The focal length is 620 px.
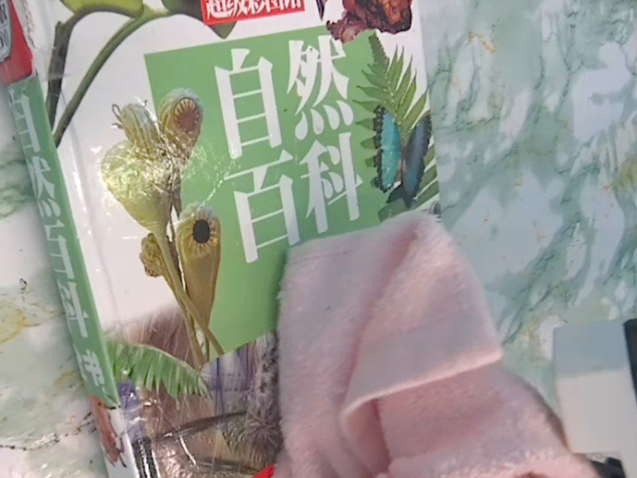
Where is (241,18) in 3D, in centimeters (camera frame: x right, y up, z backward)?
(-3.0, 7.4, -23.2)

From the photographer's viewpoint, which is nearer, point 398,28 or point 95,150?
point 95,150

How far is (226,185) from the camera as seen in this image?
8.91 inches

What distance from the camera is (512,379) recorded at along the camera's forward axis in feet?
0.730

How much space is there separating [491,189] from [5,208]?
282 millimetres

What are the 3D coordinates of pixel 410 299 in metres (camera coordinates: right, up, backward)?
(0.031, -0.021, -0.234)

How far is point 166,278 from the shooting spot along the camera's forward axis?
0.682 ft

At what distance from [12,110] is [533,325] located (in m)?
0.351

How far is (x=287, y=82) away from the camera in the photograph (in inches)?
9.74

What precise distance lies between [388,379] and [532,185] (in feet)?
0.780

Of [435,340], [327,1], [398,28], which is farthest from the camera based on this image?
[398,28]

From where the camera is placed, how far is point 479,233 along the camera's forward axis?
383mm

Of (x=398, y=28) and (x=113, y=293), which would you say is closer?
(x=113, y=293)

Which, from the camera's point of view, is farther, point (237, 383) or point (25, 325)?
point (237, 383)

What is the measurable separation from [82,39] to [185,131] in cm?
4.4

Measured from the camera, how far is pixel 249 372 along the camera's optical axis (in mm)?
234

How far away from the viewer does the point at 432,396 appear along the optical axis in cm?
22.2

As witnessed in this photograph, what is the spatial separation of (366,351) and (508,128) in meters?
0.212

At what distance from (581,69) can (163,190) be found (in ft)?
1.121

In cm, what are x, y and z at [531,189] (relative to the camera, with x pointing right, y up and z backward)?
(12.6, 2.5, -42.2)

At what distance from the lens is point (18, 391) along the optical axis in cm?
19.2

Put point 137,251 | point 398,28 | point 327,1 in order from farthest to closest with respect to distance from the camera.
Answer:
point 398,28 > point 327,1 > point 137,251

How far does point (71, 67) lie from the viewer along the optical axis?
7.22 inches
